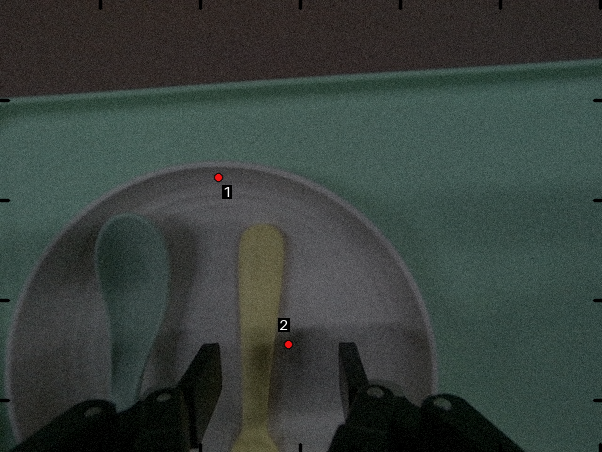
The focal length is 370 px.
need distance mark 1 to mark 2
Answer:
0.090m
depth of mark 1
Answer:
0.172m
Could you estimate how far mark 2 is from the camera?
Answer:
0.186m
